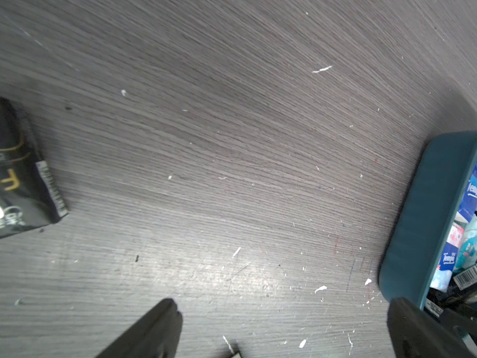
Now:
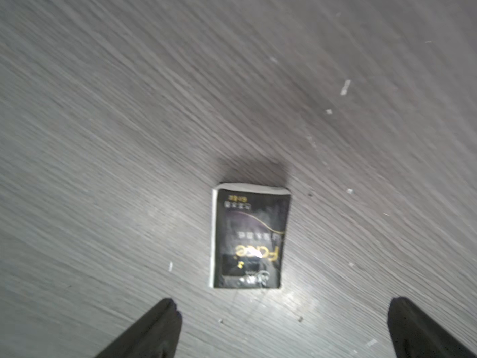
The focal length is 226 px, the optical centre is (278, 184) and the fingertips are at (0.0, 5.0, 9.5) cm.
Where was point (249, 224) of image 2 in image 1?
out of view
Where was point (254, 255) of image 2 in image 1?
out of view
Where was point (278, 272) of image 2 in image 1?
[40, 204]
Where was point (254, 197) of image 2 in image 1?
out of view
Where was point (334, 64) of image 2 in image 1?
out of view
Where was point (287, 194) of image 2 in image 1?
out of view
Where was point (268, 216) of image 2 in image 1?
out of view
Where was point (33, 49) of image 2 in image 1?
out of view
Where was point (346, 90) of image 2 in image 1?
out of view
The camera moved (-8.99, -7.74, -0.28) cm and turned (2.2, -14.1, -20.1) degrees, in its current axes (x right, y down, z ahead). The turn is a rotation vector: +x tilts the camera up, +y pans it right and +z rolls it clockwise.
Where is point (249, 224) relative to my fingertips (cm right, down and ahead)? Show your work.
In image 1: out of view, so can't triangulate
Depth ≈ 13.6 cm
Right of the camera = (x − centre x) × depth / focal length = (249 − 278) × 13.6 / 226 = -1.7 cm
Down from the camera = (y − centre y) × depth / focal length = (224 − 184) × 13.6 / 226 = 2.4 cm
Offset = (right, down, depth) − fingertips = (-1.7, 2.4, 13.6) − (0.0, 5.0, 9.5) = (-1.7, -2.6, 4.1) cm
Between the fingers? no
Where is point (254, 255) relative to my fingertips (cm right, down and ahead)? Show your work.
In image 1: out of view, so can't triangulate
Depth ≈ 14.1 cm
Right of the camera ≈ -1.5 cm
Down from the camera ≈ 4.2 cm
Offset = (right, down, depth) − fingertips = (-1.5, 4.2, 14.1) − (0.0, 5.0, 9.5) = (-1.5, -0.8, 4.6) cm
Between the fingers? no
